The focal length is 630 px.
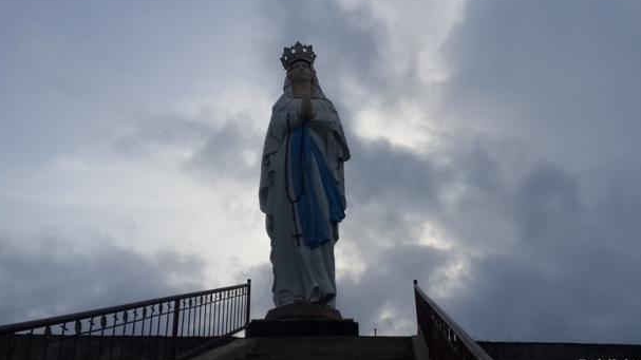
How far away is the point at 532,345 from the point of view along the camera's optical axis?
7744 mm

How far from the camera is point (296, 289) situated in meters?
9.97

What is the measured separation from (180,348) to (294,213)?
400 centimetres

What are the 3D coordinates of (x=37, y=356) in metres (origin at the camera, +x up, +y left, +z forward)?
(-1.31, 2.09, 4.75)

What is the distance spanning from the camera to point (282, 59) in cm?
1152

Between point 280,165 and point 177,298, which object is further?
point 280,165

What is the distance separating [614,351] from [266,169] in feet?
19.7

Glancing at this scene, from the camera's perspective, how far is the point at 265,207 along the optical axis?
35.5 ft

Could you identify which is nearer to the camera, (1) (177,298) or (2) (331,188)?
(1) (177,298)

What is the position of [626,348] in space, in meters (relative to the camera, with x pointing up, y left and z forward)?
(-2.08, -3.77, 7.62)

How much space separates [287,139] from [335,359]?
4414 millimetres

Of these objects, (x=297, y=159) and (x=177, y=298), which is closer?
(x=177, y=298)

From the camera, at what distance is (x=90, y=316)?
493 centimetres

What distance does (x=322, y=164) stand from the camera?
416 inches

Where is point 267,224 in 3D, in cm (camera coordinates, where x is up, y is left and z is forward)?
(-75, 89, 1077)

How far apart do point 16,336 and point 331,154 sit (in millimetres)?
7089

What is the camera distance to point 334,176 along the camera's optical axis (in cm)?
1066

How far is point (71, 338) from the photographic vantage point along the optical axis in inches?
186

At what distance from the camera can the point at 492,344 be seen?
774cm

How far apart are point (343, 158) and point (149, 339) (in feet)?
18.8

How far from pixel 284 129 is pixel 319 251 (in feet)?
7.17
